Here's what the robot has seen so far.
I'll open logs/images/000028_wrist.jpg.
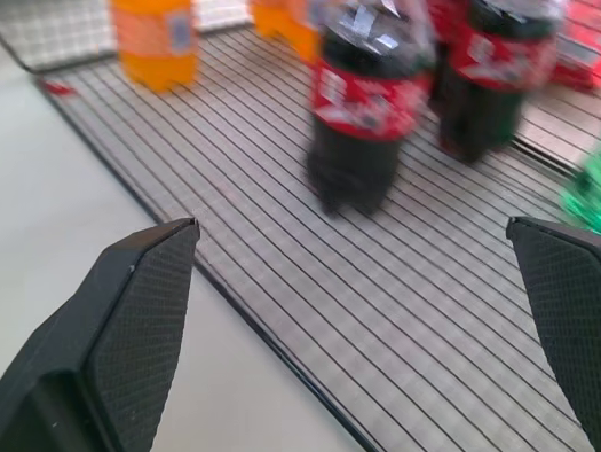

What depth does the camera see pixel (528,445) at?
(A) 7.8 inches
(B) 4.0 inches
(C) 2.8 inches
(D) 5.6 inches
(A) 7.8 inches

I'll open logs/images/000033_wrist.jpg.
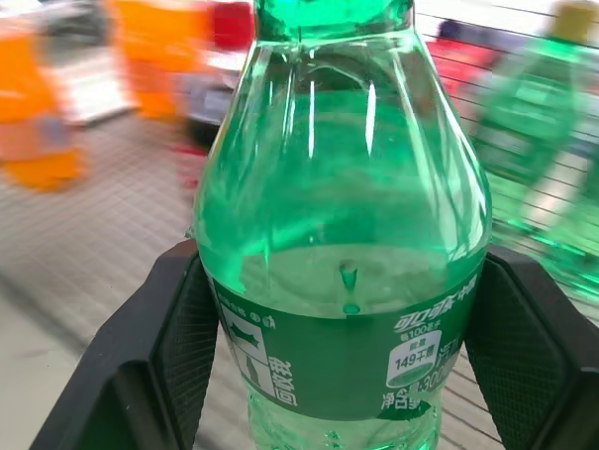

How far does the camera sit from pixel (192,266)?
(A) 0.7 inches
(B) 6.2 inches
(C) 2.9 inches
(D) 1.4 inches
(C) 2.9 inches

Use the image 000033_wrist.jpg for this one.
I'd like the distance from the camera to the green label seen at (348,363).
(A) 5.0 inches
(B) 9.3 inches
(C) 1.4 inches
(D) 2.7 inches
(D) 2.7 inches

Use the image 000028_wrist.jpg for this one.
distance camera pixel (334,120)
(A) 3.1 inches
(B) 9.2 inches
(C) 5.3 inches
(B) 9.2 inches

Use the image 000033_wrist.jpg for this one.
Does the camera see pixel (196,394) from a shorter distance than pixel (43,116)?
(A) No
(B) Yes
(B) Yes

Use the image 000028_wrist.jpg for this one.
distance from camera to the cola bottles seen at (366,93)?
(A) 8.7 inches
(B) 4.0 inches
(A) 8.7 inches

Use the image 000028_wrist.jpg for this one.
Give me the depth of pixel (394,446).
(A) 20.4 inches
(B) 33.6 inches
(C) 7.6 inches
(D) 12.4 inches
(C) 7.6 inches

